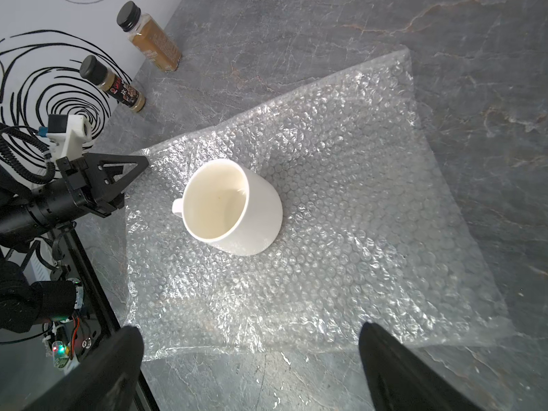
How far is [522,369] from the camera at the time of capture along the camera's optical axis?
0.19m

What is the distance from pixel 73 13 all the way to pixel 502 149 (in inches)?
27.67

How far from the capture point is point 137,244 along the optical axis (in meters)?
0.37

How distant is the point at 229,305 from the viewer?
286mm

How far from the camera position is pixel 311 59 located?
32.6 centimetres

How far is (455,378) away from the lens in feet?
0.67

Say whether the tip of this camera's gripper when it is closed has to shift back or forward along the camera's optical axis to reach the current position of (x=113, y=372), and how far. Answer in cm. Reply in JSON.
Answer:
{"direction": "back", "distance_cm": 2.3}

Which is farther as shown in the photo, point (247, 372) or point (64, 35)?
point (64, 35)

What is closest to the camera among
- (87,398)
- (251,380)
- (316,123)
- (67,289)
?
(87,398)

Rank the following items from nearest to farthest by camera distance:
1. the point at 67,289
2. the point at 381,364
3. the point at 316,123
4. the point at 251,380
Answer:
1. the point at 381,364
2. the point at 251,380
3. the point at 316,123
4. the point at 67,289

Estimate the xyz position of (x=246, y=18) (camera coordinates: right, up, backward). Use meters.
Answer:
(-0.049, 0.302, -0.395)

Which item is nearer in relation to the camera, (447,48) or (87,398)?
(87,398)

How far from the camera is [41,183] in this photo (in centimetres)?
27.3

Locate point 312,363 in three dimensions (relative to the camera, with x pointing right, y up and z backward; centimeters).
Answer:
(3.8, -15.1, -24.1)

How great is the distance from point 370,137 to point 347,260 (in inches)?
5.17

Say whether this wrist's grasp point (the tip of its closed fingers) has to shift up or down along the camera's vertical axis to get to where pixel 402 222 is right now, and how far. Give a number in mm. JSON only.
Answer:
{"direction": "up", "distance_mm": 35}

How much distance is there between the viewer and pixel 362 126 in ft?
0.92

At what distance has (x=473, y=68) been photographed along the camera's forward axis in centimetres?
25.4

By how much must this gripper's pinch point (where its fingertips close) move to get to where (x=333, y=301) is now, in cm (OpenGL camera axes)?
(7.0, -4.3, -15.3)

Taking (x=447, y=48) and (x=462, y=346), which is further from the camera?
(x=447, y=48)

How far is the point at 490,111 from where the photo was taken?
0.787ft

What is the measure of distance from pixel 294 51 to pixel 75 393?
392 mm

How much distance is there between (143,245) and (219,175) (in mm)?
210

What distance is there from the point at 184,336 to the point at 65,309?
0.748ft

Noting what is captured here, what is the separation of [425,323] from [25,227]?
461mm

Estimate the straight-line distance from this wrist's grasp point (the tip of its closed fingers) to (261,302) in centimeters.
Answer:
18.7

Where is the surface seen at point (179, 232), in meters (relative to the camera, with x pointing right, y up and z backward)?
(-0.147, -0.039, -0.340)
